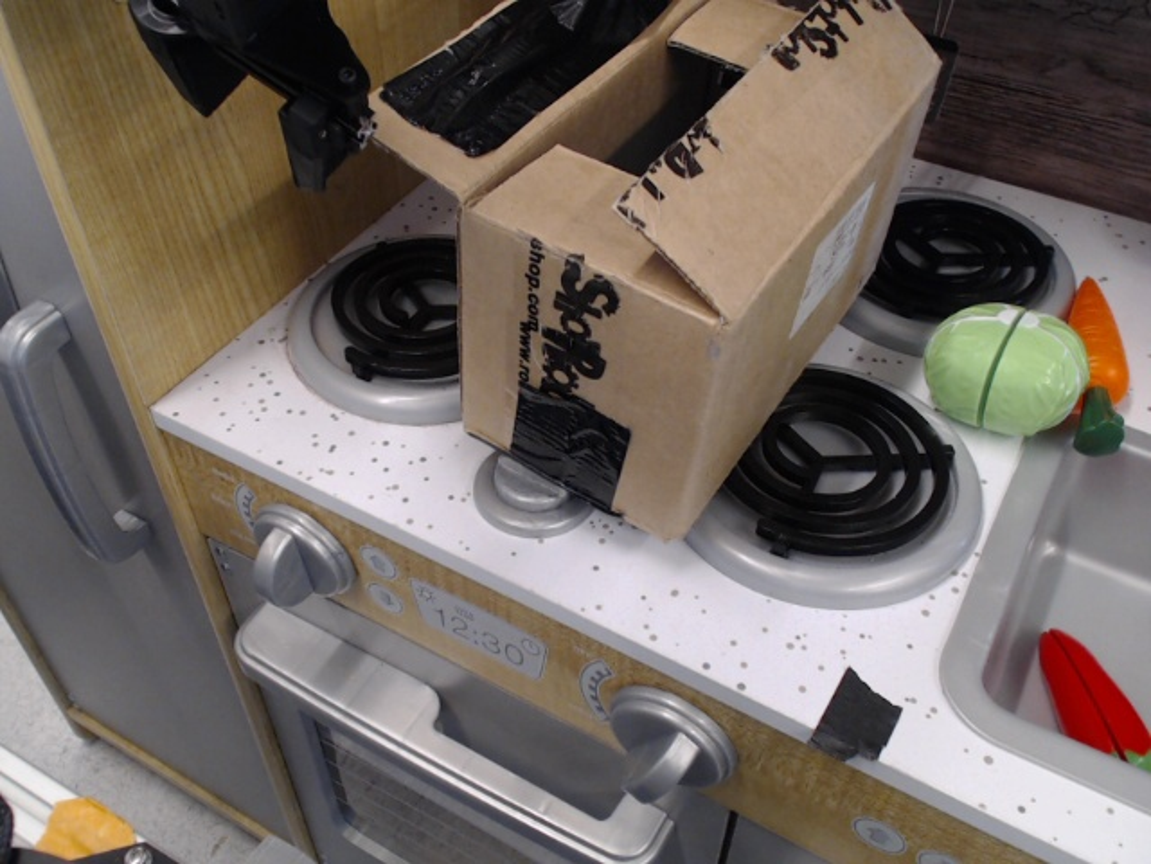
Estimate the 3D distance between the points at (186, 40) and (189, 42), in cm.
0.2
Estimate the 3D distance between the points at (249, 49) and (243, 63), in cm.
2.7
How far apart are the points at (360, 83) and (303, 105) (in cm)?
2.5
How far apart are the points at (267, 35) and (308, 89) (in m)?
0.020
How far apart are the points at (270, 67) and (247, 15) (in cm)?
3.1
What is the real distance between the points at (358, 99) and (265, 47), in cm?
3.4
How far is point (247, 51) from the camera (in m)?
0.345
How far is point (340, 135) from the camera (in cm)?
36.7
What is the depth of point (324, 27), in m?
0.349
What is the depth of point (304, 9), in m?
0.351
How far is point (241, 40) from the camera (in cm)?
34.1
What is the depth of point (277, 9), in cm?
34.4
